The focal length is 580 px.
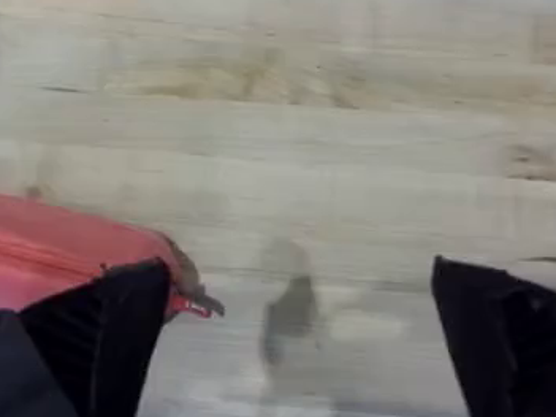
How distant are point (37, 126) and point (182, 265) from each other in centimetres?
16.4

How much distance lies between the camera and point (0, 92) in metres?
0.478

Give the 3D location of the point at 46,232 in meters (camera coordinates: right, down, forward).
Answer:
(-0.148, 0.015, 0.376)

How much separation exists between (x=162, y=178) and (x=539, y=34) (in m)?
0.311

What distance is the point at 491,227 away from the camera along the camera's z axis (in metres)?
0.423

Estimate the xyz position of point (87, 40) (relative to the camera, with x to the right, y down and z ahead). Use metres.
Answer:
(-0.153, -0.136, 0.479)

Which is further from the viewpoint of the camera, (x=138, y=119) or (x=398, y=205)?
(x=138, y=119)

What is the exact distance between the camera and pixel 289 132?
45.0 centimetres

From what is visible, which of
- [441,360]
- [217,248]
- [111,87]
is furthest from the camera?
[111,87]

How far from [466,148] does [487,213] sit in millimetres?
51

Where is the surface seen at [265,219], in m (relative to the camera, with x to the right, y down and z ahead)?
(-0.009, 0.009, 0.439)

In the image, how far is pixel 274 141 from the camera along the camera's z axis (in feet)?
1.474

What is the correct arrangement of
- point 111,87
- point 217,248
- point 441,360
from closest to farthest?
1. point 441,360
2. point 217,248
3. point 111,87

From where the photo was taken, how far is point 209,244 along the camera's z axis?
44.0 centimetres

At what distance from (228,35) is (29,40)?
16.4 cm

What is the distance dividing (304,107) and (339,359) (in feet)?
0.633

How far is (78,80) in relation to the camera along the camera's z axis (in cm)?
47.3

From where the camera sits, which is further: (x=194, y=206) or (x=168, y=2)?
(x=168, y=2)

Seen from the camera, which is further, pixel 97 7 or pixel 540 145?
pixel 97 7

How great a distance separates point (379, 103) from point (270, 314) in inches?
7.13

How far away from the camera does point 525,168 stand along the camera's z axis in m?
0.428

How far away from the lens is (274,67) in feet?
1.510

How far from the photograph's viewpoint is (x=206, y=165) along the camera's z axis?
0.451 meters
